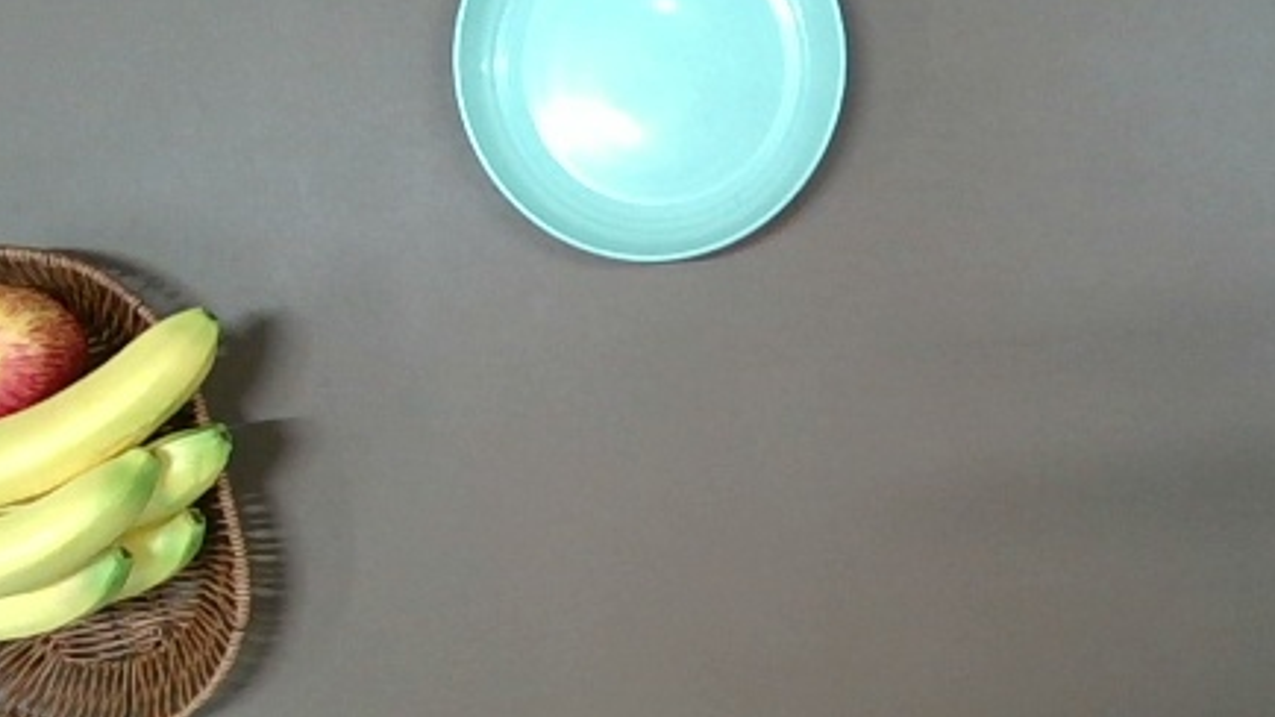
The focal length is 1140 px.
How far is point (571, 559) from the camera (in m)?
0.639
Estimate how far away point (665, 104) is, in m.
0.593
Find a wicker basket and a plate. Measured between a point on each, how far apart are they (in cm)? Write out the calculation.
Wicker basket: at (118, 677), depth: about 64.6 cm
Plate: at (647, 30), depth: about 58.8 cm
Difference in the image plane: about 46.5 cm
Depth difference = 64.6 - 58.8 = 5.8 cm
Straight-line distance = sqrt(difference in the image plane^2 + depth difference^2) = sqrt(46.5^2 + 5.8^2) = 46.9 cm
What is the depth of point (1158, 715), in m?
0.643
